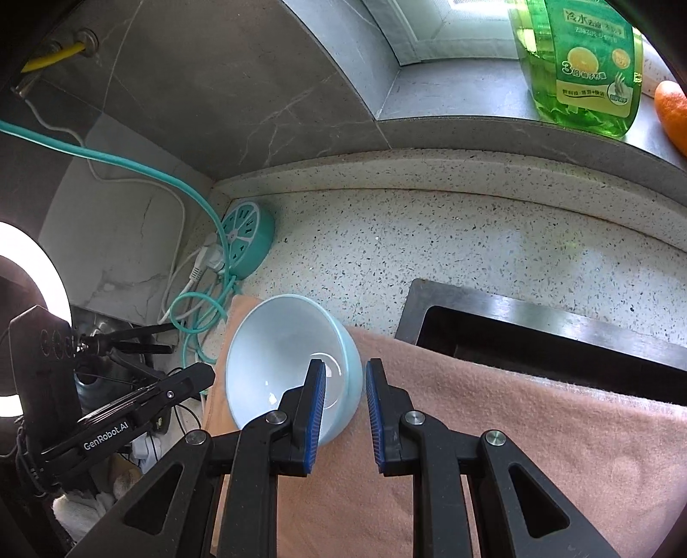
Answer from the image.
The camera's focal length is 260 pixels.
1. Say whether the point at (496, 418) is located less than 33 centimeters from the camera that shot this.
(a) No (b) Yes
(b)
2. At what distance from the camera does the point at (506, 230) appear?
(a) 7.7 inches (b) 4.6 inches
(a)
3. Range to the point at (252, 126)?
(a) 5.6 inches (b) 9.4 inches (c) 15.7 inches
(b)
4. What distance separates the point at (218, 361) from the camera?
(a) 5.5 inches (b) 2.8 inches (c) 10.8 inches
(c)
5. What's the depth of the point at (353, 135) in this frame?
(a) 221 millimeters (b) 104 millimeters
(a)
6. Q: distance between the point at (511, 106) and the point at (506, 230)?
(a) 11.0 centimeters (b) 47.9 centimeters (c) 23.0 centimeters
(a)
